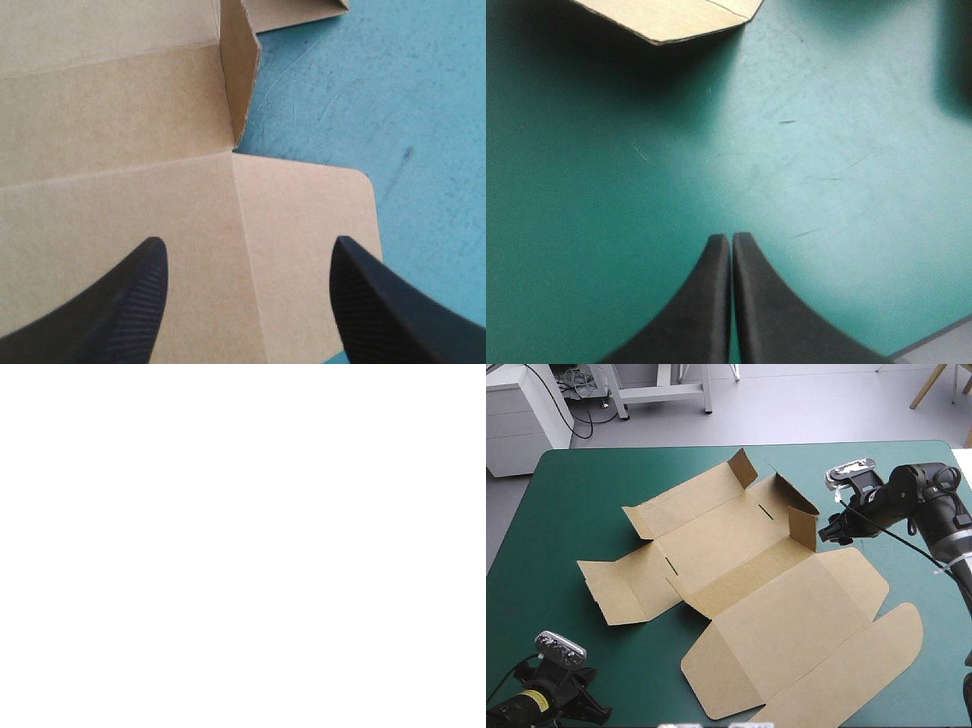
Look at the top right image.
Report the distance the teal-green cover at [828, 151] lies ahead of the fingertips along the gripper's heading. Report lengths in inches. approx. 3.5 in
How big is the sideways gap from the hand to the teal-green cover at [828, 151], and which way, in inches? right by 2.1 in
